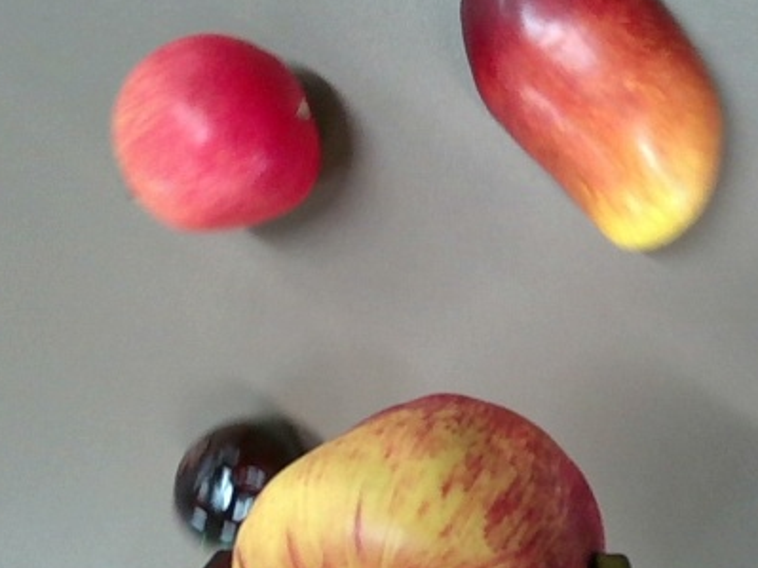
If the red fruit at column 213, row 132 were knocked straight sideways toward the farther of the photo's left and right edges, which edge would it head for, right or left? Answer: right
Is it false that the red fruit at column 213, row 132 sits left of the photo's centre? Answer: no
